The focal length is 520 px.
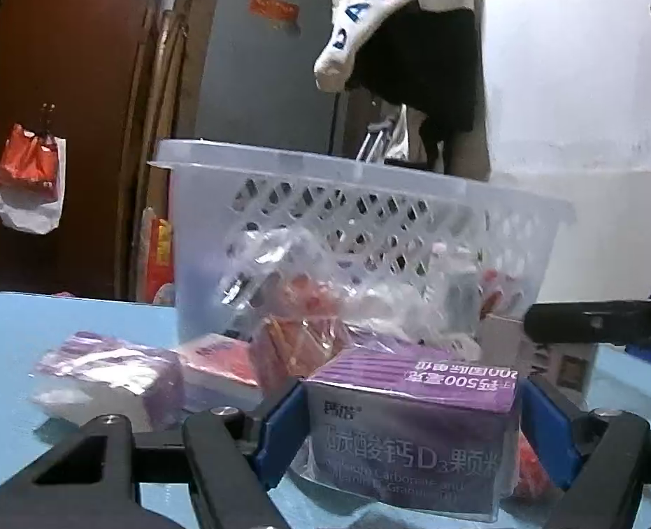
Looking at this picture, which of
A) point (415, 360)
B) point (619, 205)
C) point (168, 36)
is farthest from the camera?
point (168, 36)

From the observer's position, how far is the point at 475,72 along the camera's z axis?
1.40 meters

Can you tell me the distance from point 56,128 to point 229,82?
3.067 feet

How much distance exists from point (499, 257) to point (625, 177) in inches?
29.28

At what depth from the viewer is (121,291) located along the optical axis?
2.37 m

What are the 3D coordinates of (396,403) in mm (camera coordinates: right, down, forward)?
(17, 35, 128)

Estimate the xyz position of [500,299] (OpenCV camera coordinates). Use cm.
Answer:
(11.6, 2.3, 33.3)

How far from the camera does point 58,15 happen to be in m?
2.01

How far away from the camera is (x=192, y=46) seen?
2606 mm

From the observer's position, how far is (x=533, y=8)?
3.850 feet

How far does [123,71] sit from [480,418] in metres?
2.44

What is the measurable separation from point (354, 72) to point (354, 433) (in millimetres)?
1301

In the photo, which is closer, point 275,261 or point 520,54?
point 275,261

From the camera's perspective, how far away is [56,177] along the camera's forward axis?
6.848ft

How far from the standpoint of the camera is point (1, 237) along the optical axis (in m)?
2.09

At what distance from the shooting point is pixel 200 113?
2.58 metres

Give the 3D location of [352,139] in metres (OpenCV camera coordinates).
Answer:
(0.131, -0.663, 2.716)

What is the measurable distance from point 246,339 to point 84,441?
0.22 metres

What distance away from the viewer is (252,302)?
30.0 centimetres

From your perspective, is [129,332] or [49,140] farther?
[49,140]

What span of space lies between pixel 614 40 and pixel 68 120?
2.17 m

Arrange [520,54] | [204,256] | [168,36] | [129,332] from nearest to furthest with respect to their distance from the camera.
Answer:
[204,256]
[129,332]
[520,54]
[168,36]

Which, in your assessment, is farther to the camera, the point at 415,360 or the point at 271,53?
the point at 271,53
